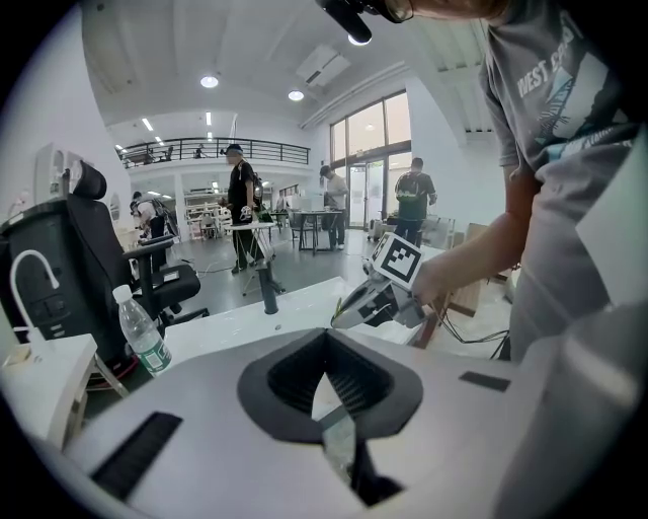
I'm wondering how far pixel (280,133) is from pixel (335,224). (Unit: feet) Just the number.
17.9
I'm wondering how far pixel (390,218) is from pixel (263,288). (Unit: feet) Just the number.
12.2
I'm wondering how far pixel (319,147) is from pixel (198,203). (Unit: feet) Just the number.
17.4
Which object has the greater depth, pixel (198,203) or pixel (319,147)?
pixel (319,147)
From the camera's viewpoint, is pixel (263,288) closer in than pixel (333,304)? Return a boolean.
true
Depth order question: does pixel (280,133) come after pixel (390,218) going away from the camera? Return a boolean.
true
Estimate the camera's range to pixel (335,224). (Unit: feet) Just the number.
9.4
